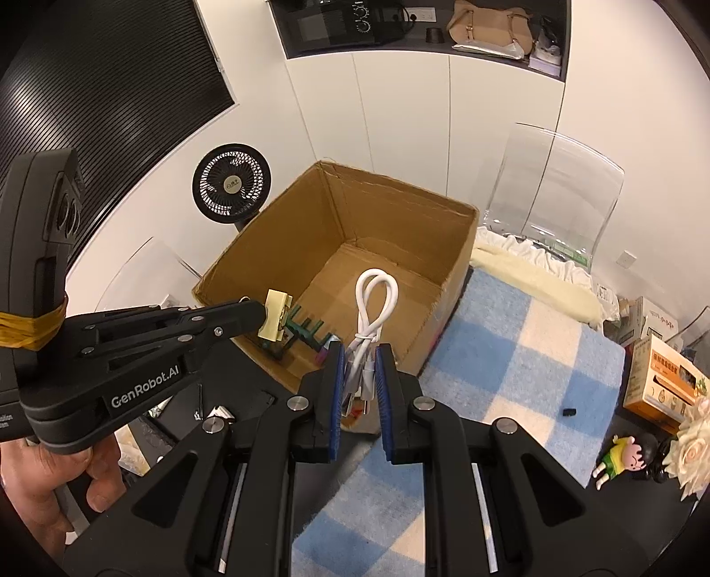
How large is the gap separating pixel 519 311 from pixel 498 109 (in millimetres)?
780

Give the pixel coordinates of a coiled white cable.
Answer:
[373,306]

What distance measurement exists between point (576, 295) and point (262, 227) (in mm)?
903

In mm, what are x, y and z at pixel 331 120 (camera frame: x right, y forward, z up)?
(-118, 1249, 841)

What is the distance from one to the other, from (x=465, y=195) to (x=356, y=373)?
1.27 meters

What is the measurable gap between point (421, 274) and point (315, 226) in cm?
21.2

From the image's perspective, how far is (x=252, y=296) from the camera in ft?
1.37

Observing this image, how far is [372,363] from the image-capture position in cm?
12.2

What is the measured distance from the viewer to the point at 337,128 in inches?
50.15

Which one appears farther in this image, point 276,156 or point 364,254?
point 276,156

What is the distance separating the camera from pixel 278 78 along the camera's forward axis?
3.514ft

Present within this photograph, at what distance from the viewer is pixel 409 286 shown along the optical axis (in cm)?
49.6

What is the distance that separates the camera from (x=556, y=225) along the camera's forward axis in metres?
0.77

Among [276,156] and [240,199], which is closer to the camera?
[240,199]

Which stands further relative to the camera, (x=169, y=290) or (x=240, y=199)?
(x=169, y=290)

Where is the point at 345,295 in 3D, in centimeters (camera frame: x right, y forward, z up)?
(-1.6, 51.0, -2.4)

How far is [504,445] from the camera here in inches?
2.16

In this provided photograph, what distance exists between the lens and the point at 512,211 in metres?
0.84
